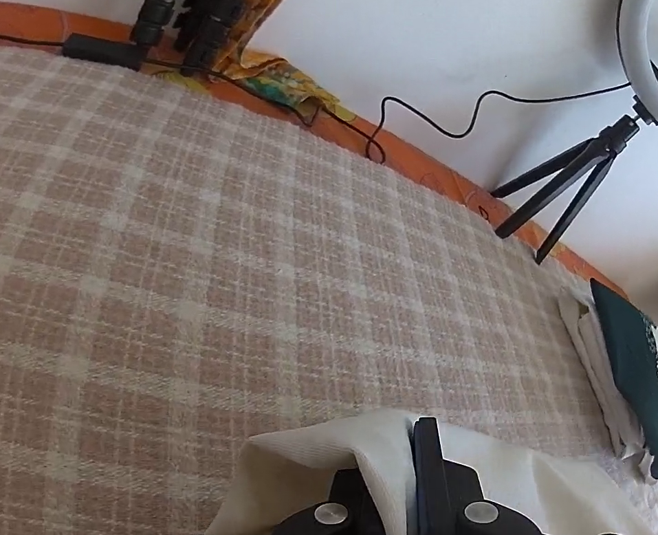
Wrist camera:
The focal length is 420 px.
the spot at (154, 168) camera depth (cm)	20.7
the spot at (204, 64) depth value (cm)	27.1
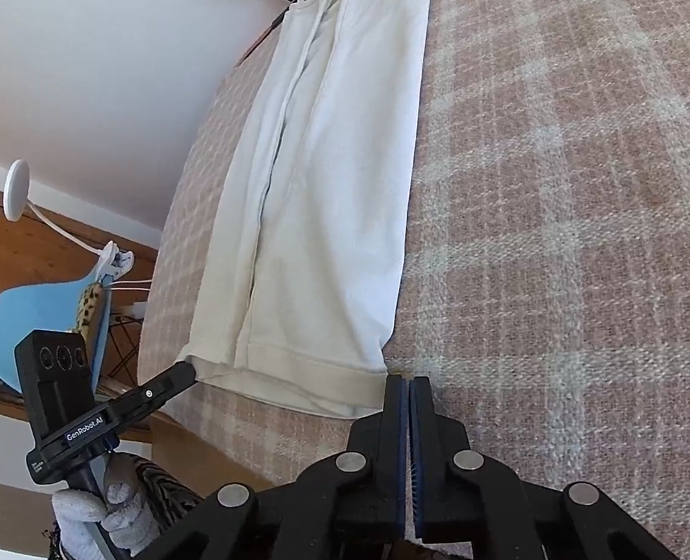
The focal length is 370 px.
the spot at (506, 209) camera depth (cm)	11.4
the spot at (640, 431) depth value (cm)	6.5
